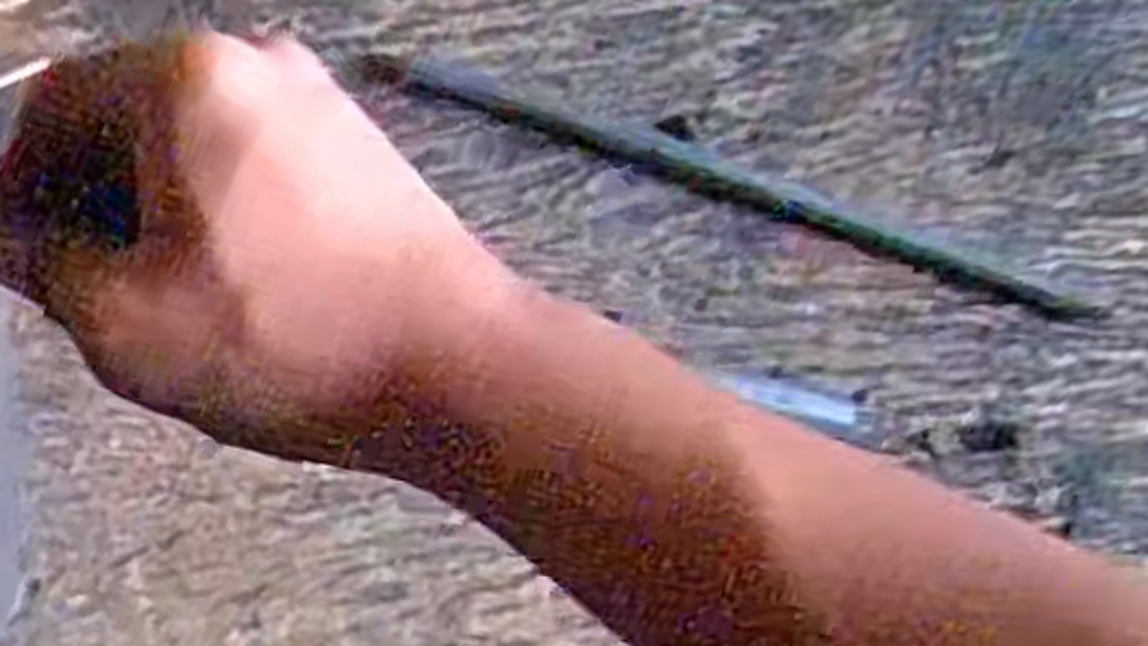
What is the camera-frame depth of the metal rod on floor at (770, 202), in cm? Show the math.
Edge pixels: (361, 58), (1105, 310)
Real size across the view ≈ 29.9 cm
Size in the image = √((1105 − 361)² + (310 − 58)²) = 786 px
Focal length ≈ 1360 px
Depth = focal length × real size ÷ size in the image = 1360 × 29.9 ÷ 786 = 51.7 cm
